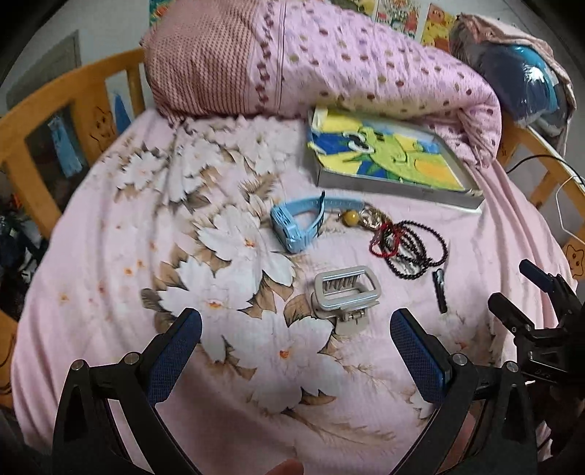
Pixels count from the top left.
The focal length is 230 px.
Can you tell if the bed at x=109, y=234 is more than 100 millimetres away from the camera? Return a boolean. true
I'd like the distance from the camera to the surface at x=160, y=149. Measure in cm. 33.9 centimetres
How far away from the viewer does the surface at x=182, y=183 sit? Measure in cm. 28.3 centimetres
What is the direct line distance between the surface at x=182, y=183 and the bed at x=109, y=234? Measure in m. 0.127 metres
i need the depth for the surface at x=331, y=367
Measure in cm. 17.1 centimetres
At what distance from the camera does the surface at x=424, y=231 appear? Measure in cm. 28.9 centimetres
